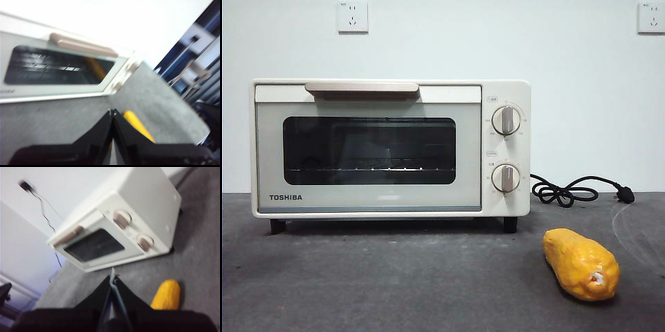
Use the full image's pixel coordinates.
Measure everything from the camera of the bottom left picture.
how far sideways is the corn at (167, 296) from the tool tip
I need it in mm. My estimate is 96 mm right.
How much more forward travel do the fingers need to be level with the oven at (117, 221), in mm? Estimated 180 mm.
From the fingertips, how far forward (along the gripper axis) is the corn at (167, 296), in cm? About 10.8 cm, forward only.
